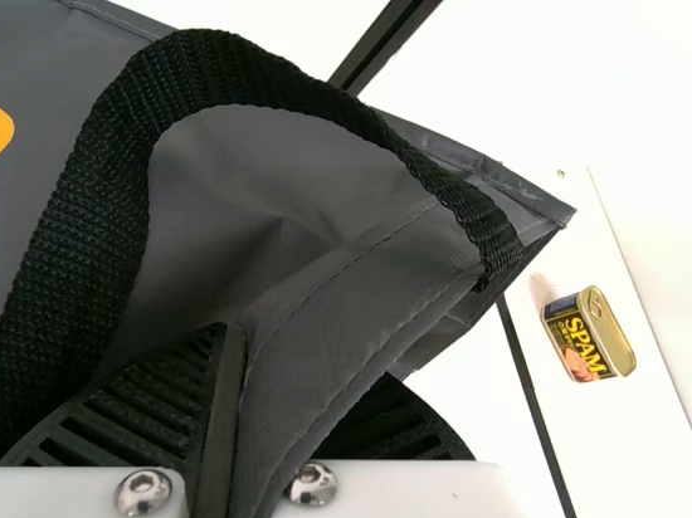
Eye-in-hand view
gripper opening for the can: 7.1cm
